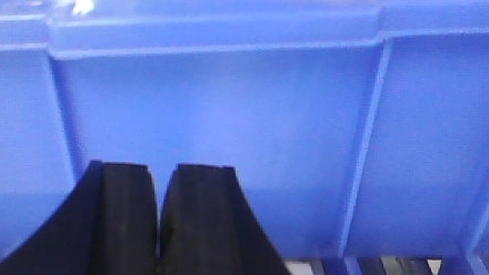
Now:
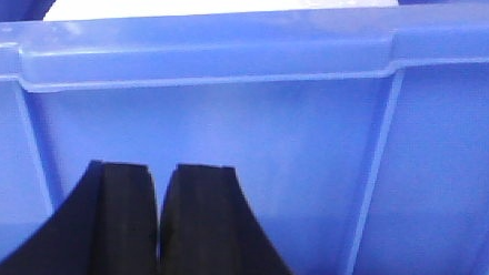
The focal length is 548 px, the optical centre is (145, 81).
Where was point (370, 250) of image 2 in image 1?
[364, 216]
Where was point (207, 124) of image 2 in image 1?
[214, 93]
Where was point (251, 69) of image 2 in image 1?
[254, 38]
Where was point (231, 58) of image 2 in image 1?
[236, 28]
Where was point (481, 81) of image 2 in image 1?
[464, 54]
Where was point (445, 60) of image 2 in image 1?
[428, 32]
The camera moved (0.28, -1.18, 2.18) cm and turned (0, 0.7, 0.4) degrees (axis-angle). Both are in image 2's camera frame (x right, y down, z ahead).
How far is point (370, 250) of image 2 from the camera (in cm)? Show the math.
Same point in image 1: (364, 216)
Lens distortion: small
Corrected for the turn = (364, 216) rotated by (0, -0.7, -0.4) degrees = (357, 214)
Parallax in y = 214 − 250 = -36 px
Pixels from centre = 214 − 81 = 133 px
Depth = (focal length × move down − pixels from centre × move ahead) ÷ parallax = (548 × (-1.18) − 133 × 2.18) ÷ (-36) = (-646.64 − 289.94) ÷ (-36) = -936.58 ÷ (-36) = 26.0 cm
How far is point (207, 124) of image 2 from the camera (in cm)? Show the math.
Same point in image 1: (214, 93)
Lens distortion: small
Corrected for the turn = (214, 93) rotated by (0, -0.7, -0.4) degrees = (207, 93)
Parallax in y = 93 − 124 = -31 px
Pixels from centre = 93 − 81 = 12 px
Depth = (focal length × move down − pixels from centre × move ahead) ÷ parallax = (548 × (-1.18) − 12 × 2.18) ÷ (-31) = (-646.64 − 26.16) ÷ (-31) = -672.8 ÷ (-31) = 21.7 cm
